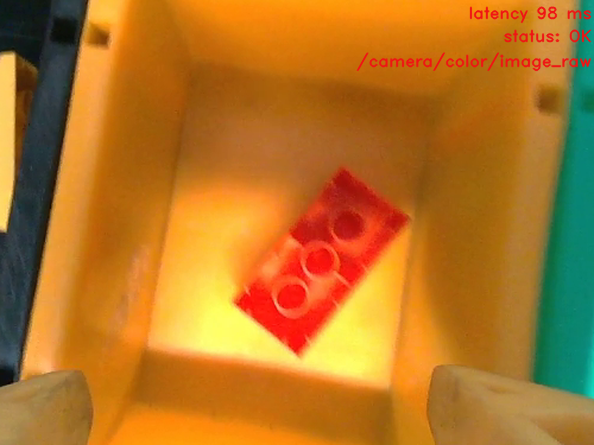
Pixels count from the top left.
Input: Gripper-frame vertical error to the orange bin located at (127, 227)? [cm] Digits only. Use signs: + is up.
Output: 0.8
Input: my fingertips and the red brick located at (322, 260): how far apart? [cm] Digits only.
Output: 7.5
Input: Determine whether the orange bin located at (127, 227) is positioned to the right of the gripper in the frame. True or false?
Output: False
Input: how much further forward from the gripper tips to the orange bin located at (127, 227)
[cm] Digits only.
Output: 5.7
